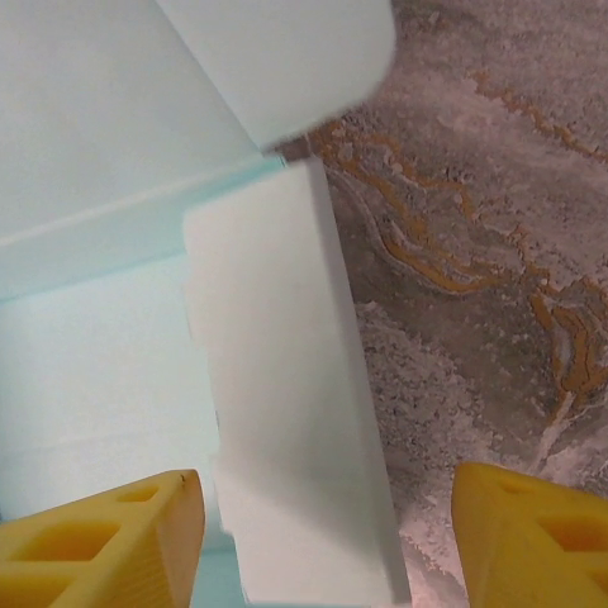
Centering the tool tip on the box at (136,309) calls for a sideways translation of 6.3 centimeters left.
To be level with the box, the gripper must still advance 7.9 centimeters.
